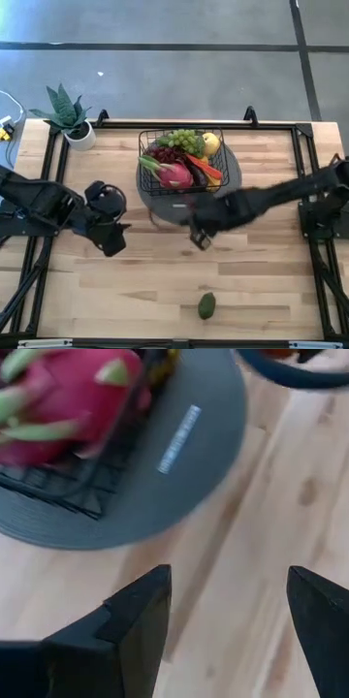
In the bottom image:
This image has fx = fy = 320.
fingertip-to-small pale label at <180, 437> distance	28.7 cm.
